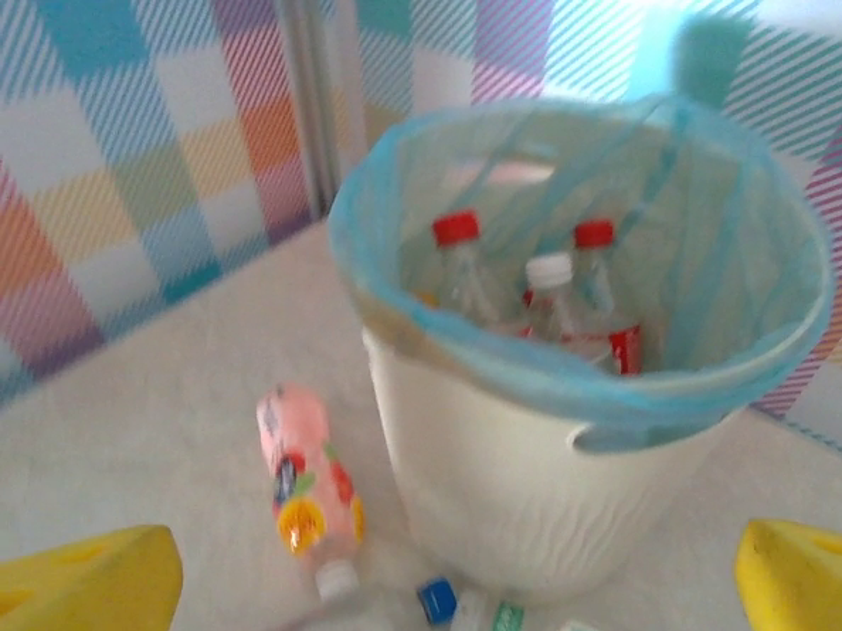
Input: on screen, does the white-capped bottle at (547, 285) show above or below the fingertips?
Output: above
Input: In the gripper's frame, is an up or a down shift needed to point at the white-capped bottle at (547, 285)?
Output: down
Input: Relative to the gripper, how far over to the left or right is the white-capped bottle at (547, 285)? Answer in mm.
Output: 68 right
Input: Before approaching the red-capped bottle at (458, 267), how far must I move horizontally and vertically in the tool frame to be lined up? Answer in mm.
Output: 5 right / 44 down
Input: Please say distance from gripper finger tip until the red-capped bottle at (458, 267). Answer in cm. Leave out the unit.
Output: 28.4
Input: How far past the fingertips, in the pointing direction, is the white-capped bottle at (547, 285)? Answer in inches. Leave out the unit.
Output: 11.8
